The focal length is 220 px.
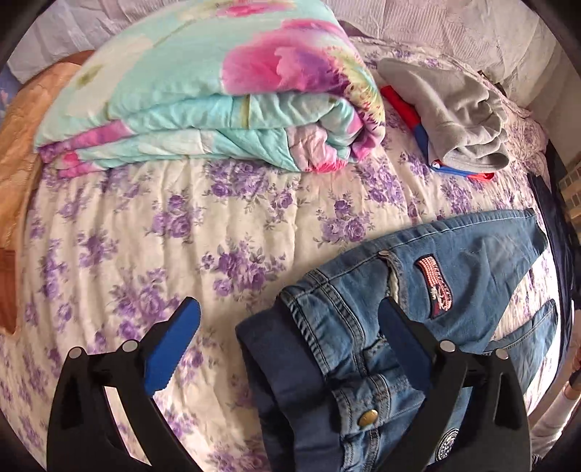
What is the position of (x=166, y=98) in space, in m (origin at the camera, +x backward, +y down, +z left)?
(-0.144, -0.122, 0.106)

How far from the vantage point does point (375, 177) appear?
0.748 ft

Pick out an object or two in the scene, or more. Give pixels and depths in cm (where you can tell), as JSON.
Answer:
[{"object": "folded floral quilt", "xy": [218, 91], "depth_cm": 14.9}, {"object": "blue jeans", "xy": [472, 261], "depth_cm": 18.1}, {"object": "floral bedspread", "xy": [145, 236], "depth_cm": 17.2}, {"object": "brown pillow", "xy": [15, 174]}, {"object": "grey garment", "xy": [454, 105], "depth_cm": 23.9}]

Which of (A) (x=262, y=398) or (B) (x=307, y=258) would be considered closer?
(A) (x=262, y=398)

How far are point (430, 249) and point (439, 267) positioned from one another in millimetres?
20

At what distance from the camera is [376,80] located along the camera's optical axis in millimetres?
338

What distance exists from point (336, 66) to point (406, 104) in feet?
0.787

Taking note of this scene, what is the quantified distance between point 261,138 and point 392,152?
0.604 feet

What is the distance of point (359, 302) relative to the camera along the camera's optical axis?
0.487ft

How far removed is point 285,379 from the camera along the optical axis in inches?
4.85

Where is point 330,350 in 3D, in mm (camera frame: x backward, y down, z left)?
(-131, 73, -27)

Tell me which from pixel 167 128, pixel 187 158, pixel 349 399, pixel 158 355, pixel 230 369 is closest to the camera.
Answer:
pixel 158 355

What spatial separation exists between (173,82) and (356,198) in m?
0.203

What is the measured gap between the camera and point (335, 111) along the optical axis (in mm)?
168

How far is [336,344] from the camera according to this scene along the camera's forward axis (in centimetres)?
13.4

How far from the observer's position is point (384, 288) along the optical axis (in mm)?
158

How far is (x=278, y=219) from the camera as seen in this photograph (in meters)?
0.198

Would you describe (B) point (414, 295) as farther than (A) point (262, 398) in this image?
Yes
